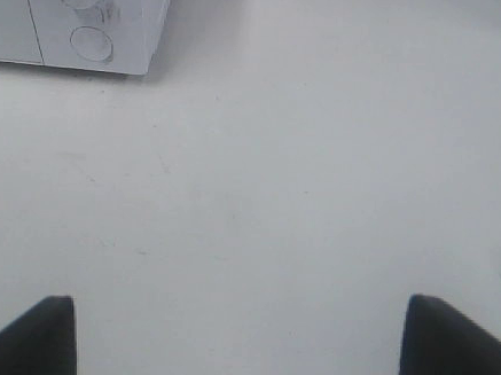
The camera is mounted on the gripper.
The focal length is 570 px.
[request] Can I get the width of the round button at x=89, y=43 in cm?
[reply] around 3.6 centimetres
[request] How far is the round button at x=89, y=43 from me, looking through this camera in cm?
[reply] around 49.3 centimetres
